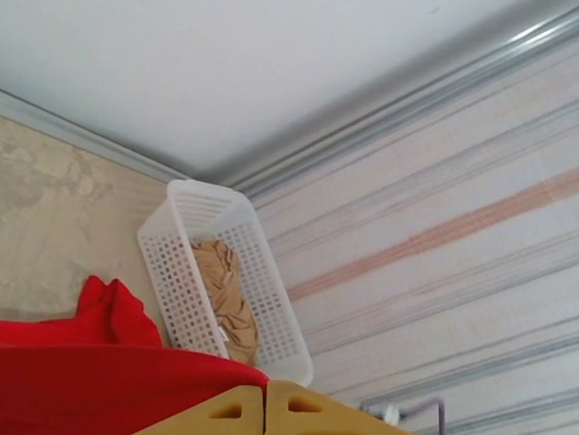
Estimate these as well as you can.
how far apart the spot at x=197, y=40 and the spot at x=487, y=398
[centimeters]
around 70.7 centimeters

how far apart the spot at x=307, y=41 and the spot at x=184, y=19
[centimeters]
around 21.5 centimeters

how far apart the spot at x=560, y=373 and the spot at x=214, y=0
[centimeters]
around 73.5 centimeters

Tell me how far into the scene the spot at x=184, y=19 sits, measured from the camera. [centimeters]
around 68.1 centimeters

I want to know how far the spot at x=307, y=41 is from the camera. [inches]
around 31.7 inches

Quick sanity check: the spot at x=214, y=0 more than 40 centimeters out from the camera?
yep

